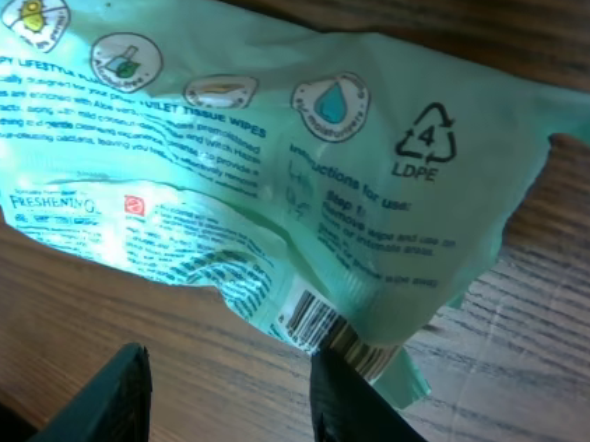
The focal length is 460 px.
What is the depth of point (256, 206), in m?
0.090
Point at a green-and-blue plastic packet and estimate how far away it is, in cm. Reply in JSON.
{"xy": [242, 154], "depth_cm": 8.5}
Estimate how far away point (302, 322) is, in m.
0.096
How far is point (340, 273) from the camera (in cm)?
8.7
